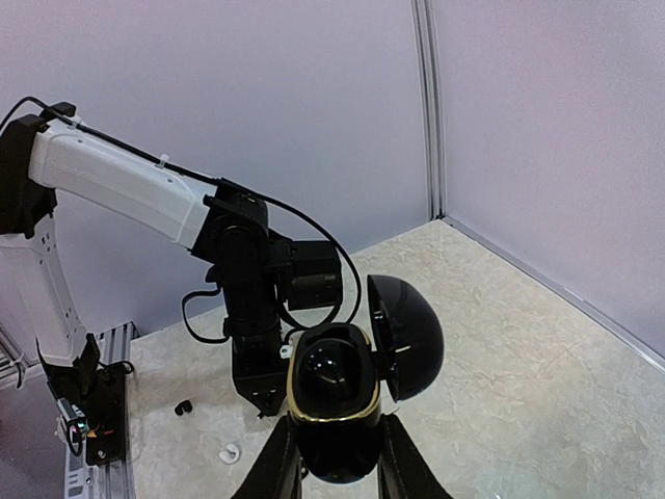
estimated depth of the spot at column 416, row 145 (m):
0.735
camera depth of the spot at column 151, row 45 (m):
0.445
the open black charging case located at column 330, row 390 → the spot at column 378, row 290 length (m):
0.039
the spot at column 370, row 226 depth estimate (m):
0.780
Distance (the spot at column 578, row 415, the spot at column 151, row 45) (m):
0.802
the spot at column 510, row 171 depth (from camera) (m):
0.582
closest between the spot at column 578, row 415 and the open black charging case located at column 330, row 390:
open black charging case located at column 330, row 390
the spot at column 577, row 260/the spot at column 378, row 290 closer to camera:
spot at column 378, row 290
